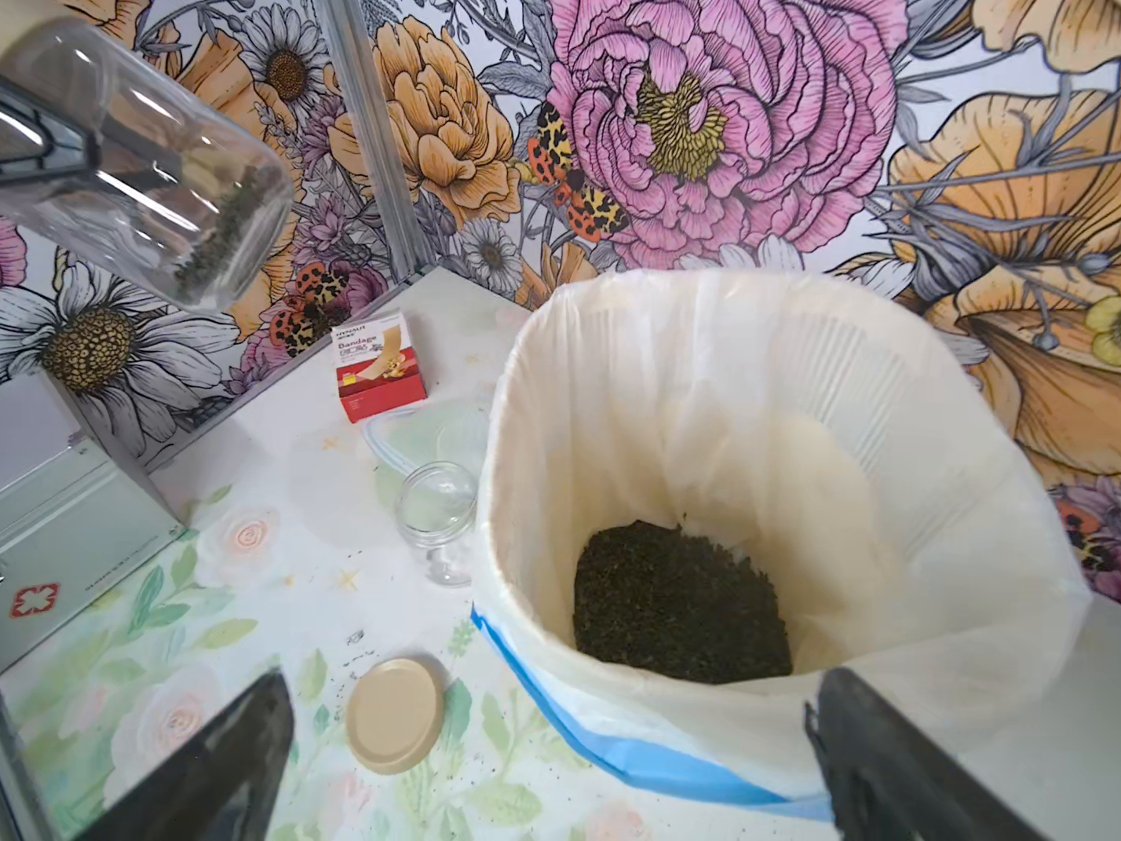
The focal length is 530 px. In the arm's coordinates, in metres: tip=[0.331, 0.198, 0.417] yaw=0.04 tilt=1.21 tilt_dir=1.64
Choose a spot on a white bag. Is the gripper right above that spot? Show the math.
White bag: at (762, 411)
Spot straight below the gripper: below the picture
Error right in the picture ≈ 0.138 m
Error up in the picture ≈ 0.229 m
Picture right, in the arm's axes = (cos(yaw), sin(yaw)) = (cos(0.04), sin(0.04)) = (0.999, 0.040)
Picture up, in the arm's axes = (-sin(yaw), cos(yaw)) = (-0.040, 0.999)
Move = error right · picture right + error up · picture up = 0.138 · (0.999, 0.040) + 0.229 · (-0.040, 0.999) = (0.129, 0.234) m
Goal = tip + move = (0.331, 0.198) + (0.129, 0.234) = (0.460, 0.432) m
Length of the move = √(0.129² + 0.234²) = 0.267 m
Lined up (within 0.02 m)? 0.267 ≥ 0.02, so no
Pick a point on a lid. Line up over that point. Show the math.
Lid: at (396, 708)
Spot straight below the gripper: below the picture
Error right in the picture ≈ -0.160 m
Error up in the picture ≈ 0.092 m
Picture right, in the arm's axes = (cos(yaw), sin(yaw)) = (cos(0.04), sin(0.04)) = (0.999, 0.040)
Picture up, in the arm's axes = (-sin(yaw), cos(yaw)) = (-0.040, 0.999)
Move = error right · picture right + error up · picture up = -0.160 · (0.999, 0.040) + 0.092 · (-0.040, 0.999) = (-0.164, 0.086) m
Goal = tip + move = (0.331, 0.198) + (-0.164, 0.086) = (0.167, 0.284) m
Length of the move = √((-0.164)² + 0.086²) = 0.185 m
Lined up to begin with (within 0.02 m)? 0.185 ≥ 0.02, so no
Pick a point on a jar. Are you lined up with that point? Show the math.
Jar: at (443, 538)
Spot straight below the gripper: below the picture
Error right in the picture ≈ -0.122 m
Error up in the picture ≈ 0.203 m
Picture right, in the arm's axes = (cos(yaw), sin(yaw)) = (cos(0.04), sin(0.04)) = (0.999, 0.040)
Picture up, in the arm's axes = (-sin(yaw), cos(yaw)) = (-0.040, 0.999)
Move = error right · picture right + error up · picture up = -0.122 · (0.999, 0.040) + 0.203 · (-0.040, 0.999) = (-0.130, 0.198) m
Goal = tip + move = (0.331, 0.198) + (-0.130, 0.198) = (0.201, 0.396) m
Length of the move = √((-0.130)² + 0.198²) = 0.237 m
Lined up (within 0.02 m)? 0.237 ≥ 0.02, so no
